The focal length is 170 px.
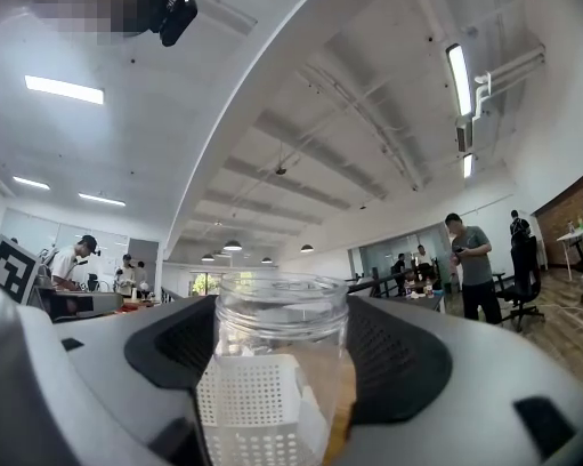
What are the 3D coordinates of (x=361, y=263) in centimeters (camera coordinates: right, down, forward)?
(247.6, 110.2, 600.6)

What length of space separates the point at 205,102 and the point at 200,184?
60.60 inches

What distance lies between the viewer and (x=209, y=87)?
5.830ft

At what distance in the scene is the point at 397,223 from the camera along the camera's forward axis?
5.08 m

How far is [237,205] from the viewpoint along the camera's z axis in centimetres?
502.7

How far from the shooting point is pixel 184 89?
5.617 feet

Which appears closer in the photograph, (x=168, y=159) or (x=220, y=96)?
(x=220, y=96)

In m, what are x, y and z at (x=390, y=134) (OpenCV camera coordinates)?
(1.842, -1.755, 2.640)

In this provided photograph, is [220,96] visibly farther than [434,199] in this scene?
No

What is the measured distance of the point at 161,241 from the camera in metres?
4.40

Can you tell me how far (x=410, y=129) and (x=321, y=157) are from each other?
1849 millimetres

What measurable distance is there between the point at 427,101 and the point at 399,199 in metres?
3.56

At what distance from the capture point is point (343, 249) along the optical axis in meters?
6.29

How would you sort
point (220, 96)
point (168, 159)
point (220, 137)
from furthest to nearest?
point (168, 159) > point (220, 96) > point (220, 137)

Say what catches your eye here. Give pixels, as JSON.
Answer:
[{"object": "clear plastic cup", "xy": [278, 380]}]

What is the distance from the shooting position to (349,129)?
2.75 metres

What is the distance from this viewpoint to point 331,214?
6753mm

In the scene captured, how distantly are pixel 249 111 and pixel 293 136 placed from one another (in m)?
2.20
